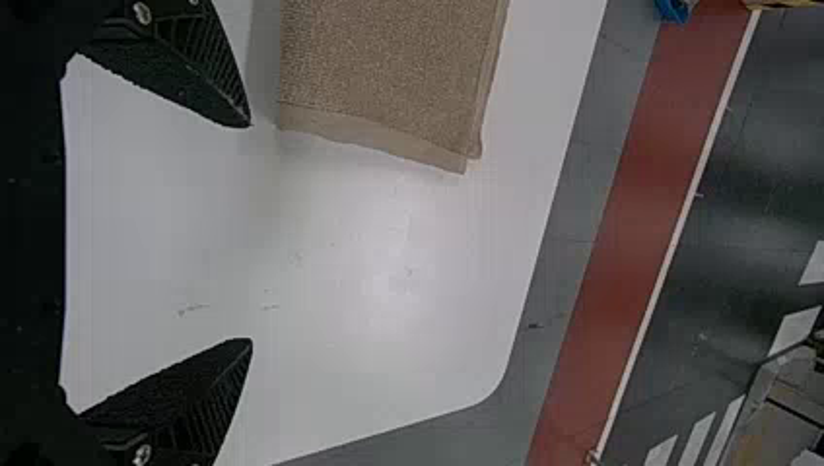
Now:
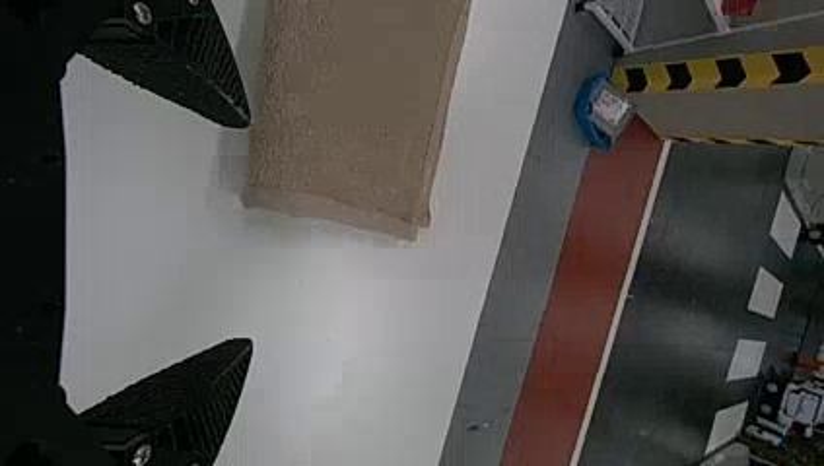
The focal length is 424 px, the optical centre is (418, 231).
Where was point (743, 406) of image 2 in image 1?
[814, 311]
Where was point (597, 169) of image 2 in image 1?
[669, 50]
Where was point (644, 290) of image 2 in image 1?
[714, 189]
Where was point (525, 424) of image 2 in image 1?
[584, 324]
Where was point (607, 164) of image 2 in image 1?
[680, 43]
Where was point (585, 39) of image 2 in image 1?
out of view
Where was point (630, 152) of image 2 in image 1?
[712, 24]
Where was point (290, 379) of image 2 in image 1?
[369, 205]
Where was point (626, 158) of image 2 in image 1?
[704, 35]
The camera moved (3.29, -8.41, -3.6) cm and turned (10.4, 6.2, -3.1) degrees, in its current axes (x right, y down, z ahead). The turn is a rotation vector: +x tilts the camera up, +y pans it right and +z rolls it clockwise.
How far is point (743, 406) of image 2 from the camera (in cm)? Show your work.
Match in image 1: (814, 311)
Lens distortion: small
Without the rotation = (814, 311) rotated by (-10.4, -6.2, 3.1) degrees = (747, 403)
Disparity in x = 747 - 743 = 4 px, too small to triangulate
Estimated depth ≈ 623.5 cm
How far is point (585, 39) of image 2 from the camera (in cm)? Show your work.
Match in image 1: out of view, so can't triangulate
Estimated depth ≈ 187.3 cm
